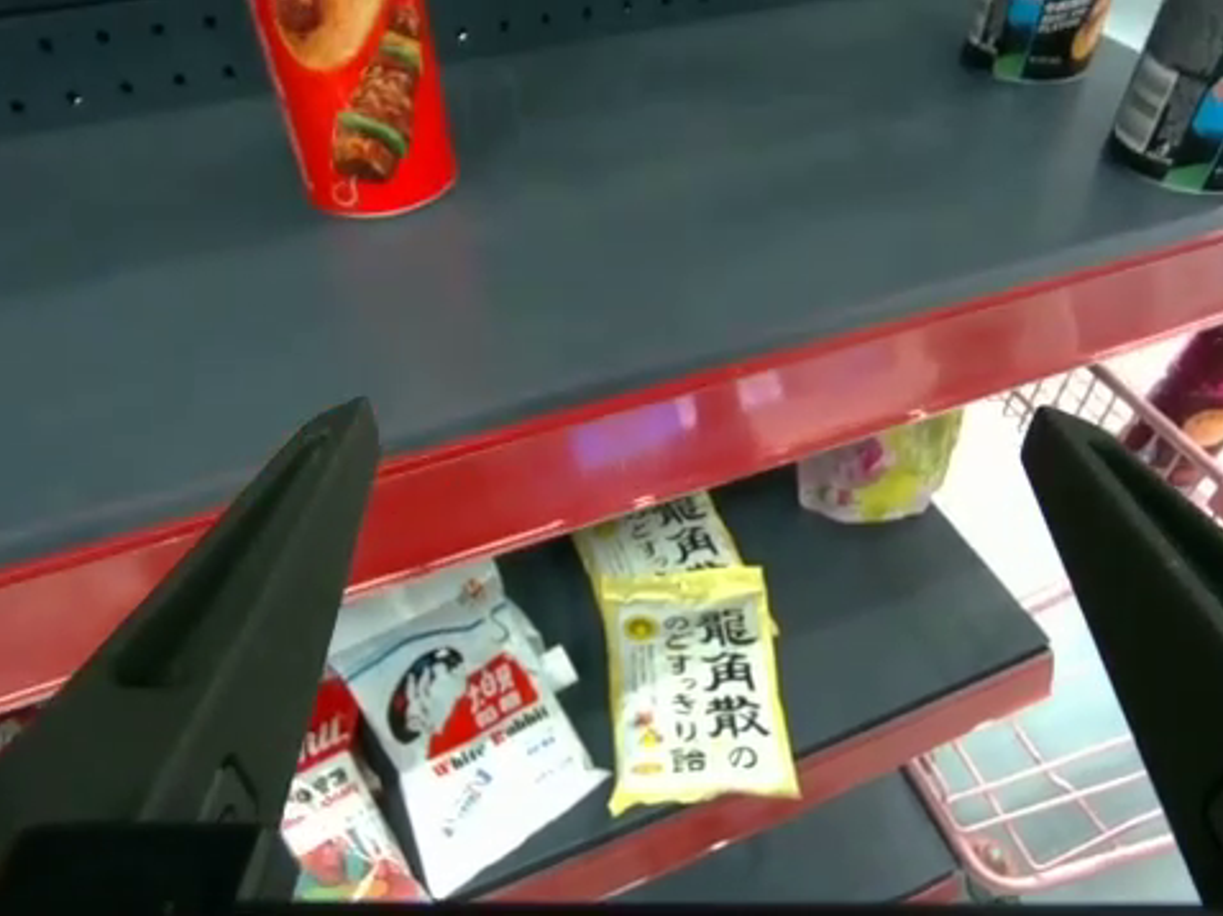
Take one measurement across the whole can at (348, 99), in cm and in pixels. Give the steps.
True span ≈ 6.1 cm
Edge pixels: (284, 112), (437, 83)
Span in pixels = √((437 - 284)² + (112 - 83)²) = 156 px
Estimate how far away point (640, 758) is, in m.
0.579
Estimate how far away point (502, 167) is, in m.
0.376
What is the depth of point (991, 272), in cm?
30.9
